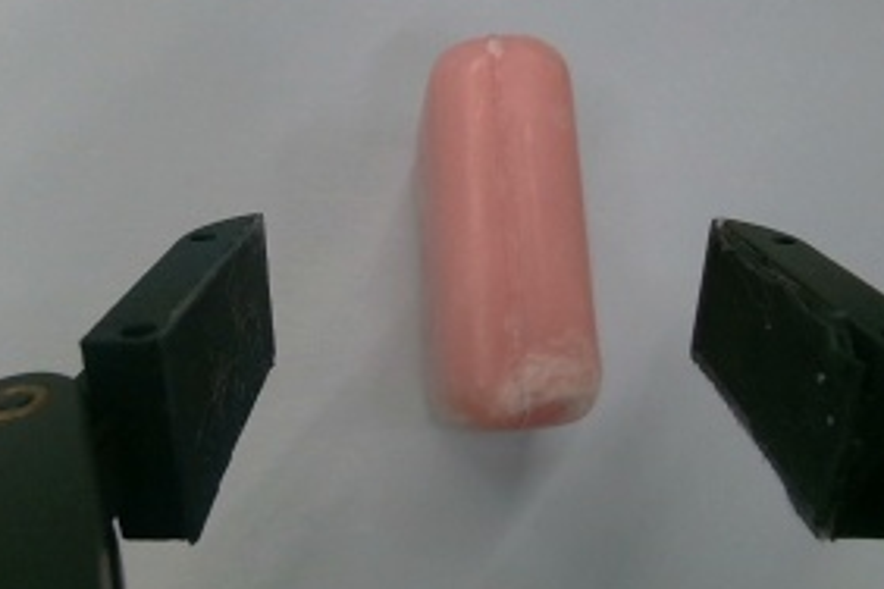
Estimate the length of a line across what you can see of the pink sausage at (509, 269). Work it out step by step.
Real span ≈ 7.5 cm
Edge pixels: (498, 38), (517, 426)
Span in pixels = √((517 - 498)² + (426 - 38)²) = 388 px
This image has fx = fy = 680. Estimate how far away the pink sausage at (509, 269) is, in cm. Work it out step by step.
Distance from the camera = focal length · real span / span in pixels = 680 · 7.5 / 388 = 13.1 cm
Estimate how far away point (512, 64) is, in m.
0.134
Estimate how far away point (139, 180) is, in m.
0.176
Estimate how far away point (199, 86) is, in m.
0.182
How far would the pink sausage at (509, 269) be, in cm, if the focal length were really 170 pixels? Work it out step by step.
Distance from the camera = focal length · real span / span in pixels = 170 · 7.5 / 388 = 3.3 cm
